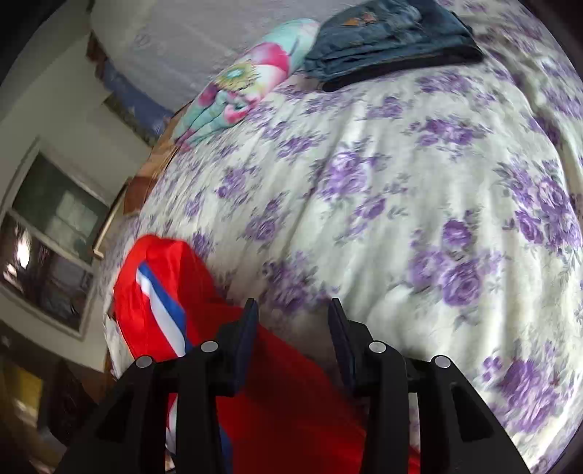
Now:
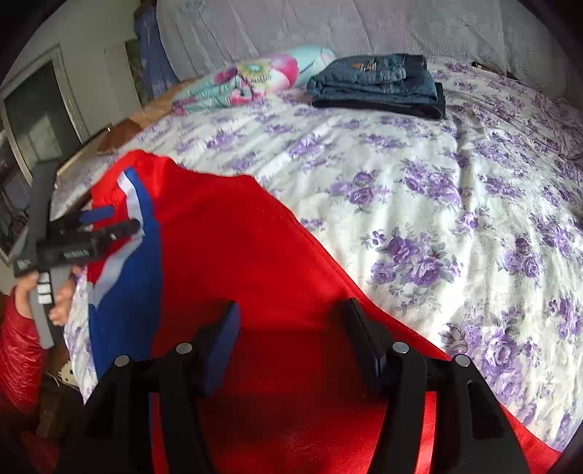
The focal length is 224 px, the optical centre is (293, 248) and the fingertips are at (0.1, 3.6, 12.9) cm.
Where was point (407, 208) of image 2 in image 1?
[528, 288]
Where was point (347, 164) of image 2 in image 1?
[422, 202]
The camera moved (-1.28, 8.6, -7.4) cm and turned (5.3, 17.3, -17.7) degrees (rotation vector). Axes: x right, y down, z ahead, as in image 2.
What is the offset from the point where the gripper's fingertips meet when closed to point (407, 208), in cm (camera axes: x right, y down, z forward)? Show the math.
Match in image 1: (528, 288)
Lens distortion: too large to triangulate
Depth by eye ≈ 15.4 cm
Right of the camera ≈ 8.7 cm
Down from the camera ≈ -3.1 cm
From the fingertips = (right, down, depth) - fingertips = (8.7, -3.1, 15.4) - (0.1, 3.6, 12.9) = (8.6, -6.7, 2.5) cm
Between the fingers? no
